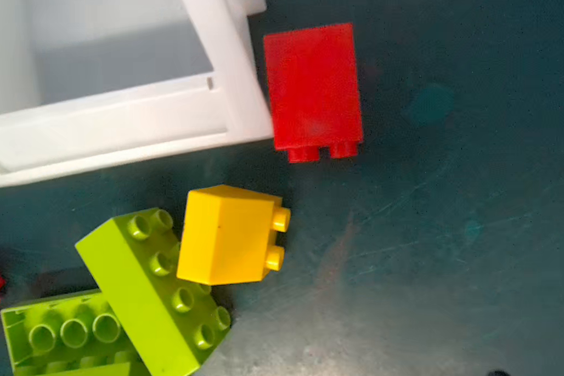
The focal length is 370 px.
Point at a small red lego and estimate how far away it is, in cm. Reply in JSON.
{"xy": [310, 59], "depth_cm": 12.8}
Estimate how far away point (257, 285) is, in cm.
17.0
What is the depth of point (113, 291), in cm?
14.2
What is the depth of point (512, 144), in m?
0.156
